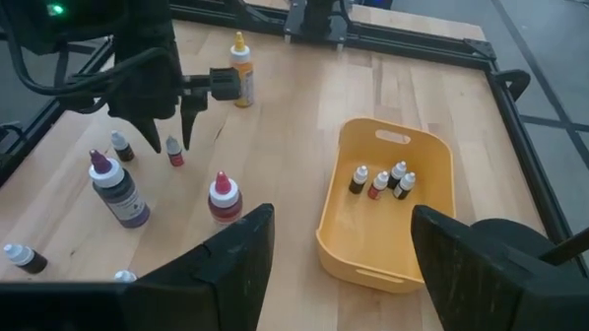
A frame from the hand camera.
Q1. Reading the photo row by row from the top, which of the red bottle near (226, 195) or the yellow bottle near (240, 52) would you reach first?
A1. the yellow bottle

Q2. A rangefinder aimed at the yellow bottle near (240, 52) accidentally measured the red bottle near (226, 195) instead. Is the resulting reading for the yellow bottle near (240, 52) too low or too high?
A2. too low

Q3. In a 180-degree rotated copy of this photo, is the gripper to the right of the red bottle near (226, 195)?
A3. no

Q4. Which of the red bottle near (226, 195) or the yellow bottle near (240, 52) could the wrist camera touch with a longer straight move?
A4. the yellow bottle

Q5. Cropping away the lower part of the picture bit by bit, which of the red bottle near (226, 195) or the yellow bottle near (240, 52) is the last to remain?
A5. the yellow bottle

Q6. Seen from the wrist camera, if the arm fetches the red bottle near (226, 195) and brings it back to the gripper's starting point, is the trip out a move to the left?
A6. yes

